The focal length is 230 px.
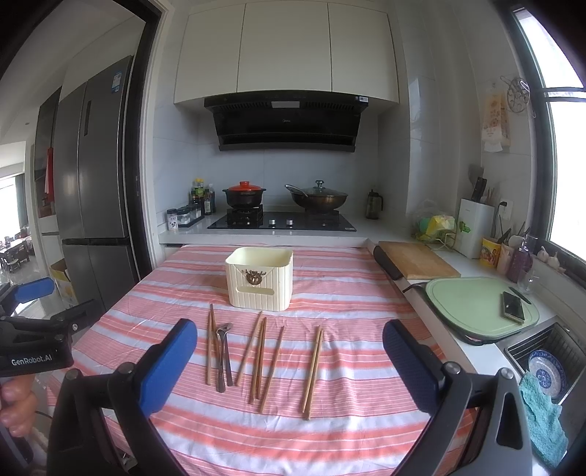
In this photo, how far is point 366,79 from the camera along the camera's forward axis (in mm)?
881

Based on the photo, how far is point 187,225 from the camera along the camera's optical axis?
3.706 ft

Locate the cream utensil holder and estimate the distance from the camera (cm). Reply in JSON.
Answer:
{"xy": [259, 280], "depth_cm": 53.1}

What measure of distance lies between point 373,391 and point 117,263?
133.2cm

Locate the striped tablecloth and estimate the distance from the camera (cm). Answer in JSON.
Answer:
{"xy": [352, 293], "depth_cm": 63.8}

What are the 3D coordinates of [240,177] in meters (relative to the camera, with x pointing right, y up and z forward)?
(-0.333, 0.521, 1.458)

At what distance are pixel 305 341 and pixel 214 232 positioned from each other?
0.753 meters

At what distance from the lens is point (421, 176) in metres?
0.947

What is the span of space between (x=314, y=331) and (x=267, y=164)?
1231 millimetres

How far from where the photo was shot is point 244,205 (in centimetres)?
120.6

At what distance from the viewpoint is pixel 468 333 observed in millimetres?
329

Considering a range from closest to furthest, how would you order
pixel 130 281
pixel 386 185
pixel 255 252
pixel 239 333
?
pixel 239 333, pixel 255 252, pixel 130 281, pixel 386 185

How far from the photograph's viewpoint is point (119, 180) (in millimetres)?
845

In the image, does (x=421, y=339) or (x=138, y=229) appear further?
(x=138, y=229)

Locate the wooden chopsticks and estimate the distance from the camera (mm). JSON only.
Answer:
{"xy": [312, 370], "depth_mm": 376}

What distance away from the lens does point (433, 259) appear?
0.685 meters

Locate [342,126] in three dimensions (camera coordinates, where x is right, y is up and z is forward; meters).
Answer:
(0.320, 0.761, 1.174)

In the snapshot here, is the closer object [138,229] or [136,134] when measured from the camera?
[136,134]

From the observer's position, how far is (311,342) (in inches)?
17.81

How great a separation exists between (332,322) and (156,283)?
566 mm
